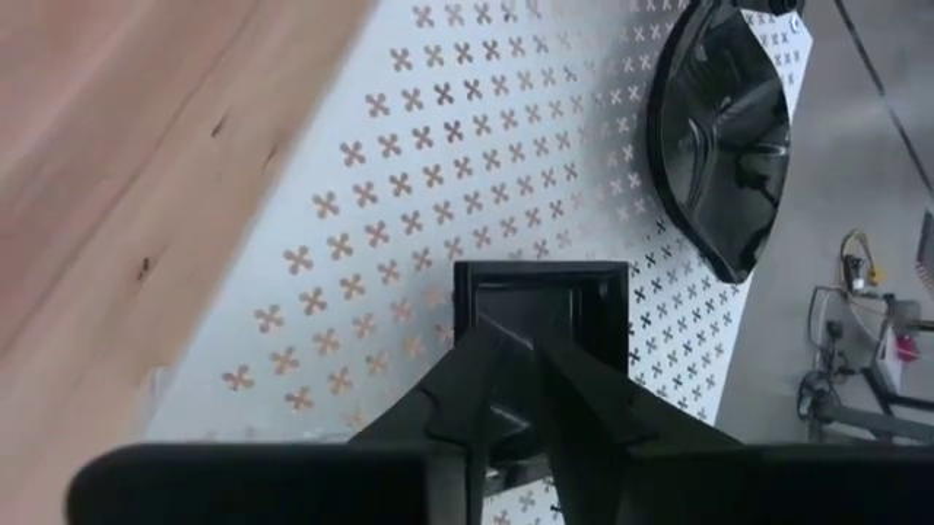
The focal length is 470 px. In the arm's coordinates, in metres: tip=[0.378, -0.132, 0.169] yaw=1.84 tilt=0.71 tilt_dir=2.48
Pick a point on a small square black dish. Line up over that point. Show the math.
Small square black dish: at (540, 308)
Spot straight below the gripper: (433, 331)
Offset right in the image ≈ 0.019 m
Offset up in the image ≈ 0.007 m
Image right, in the arm's axes = (cos(yaw), sin(yaw)) = (cos(1.84), sin(1.84)) = (-0.266, 0.964)
Image up, in the arm's axes = (-sin(yaw), cos(yaw)) = (-0.964, -0.266)
Move = offset right · image right + offset up · image up = 0.019 · (-0.266, 0.964) + 0.007 · (-0.964, -0.266) = (-0.012, 0.016) m
Goal = tip + move = (0.378, -0.132) + (-0.012, 0.016) = (0.366, -0.116) m
Distance to move = √((-0.012)² + 0.016²) = 0.02000 m
Lined up already (within 0.02 m)? 0.02000 ≥ 0.02, so no
